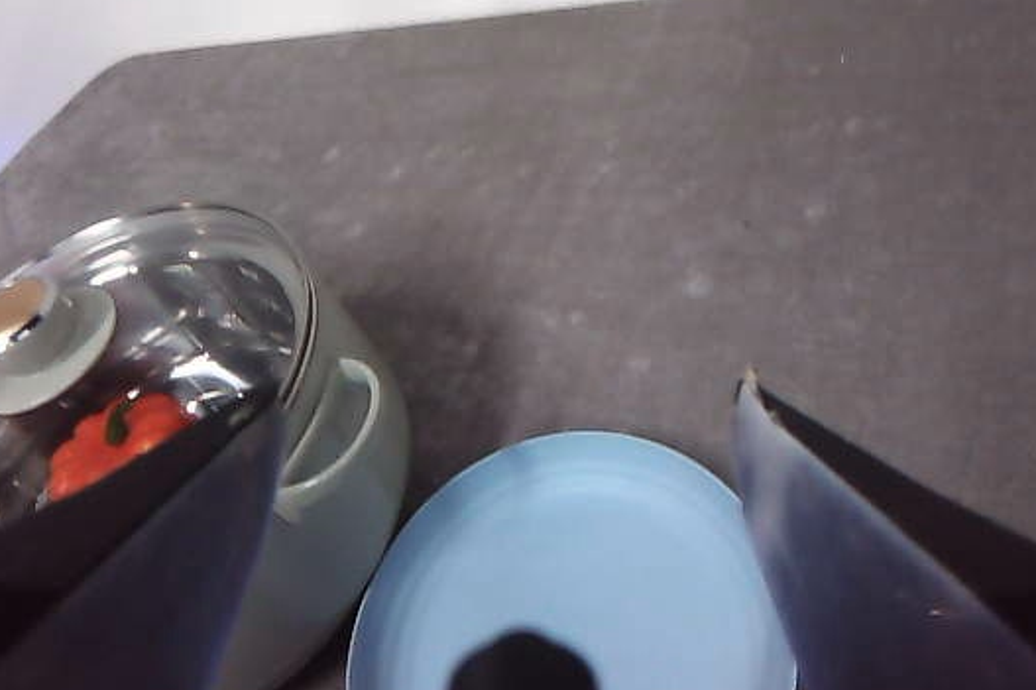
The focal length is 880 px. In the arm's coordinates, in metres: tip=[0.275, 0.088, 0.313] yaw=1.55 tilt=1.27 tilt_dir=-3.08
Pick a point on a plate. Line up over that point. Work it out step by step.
Plate: pixel (573, 571)
Going straight down, the gripper lands: below the image
Offset right in the image ~ -0.045 m
Offset up in the image ~ 0.143 m
Image right, in the arm's axes = (cos(yaw), sin(yaw)) = (cos(1.55), sin(1.55)) = (0.021, 1.000)
Image up, in the arm's axes = (-sin(yaw), cos(yaw)) = (-1.000, 0.021)
Move = offset right * image right + offset up * image up = -0.045 * (0.021, 1.000) + 0.143 * (-1.000, 0.021) = (-0.144, -0.042) m
New position = tip + move = (0.275, 0.088) + (-0.144, -0.042) = (0.131, 0.046) m
Length of the move = sqrt((-0.144)**2 + (-0.042)**2) = 0.150 m
Already lined up (within 0.02 m)? 0.150 >= 0.02, so no
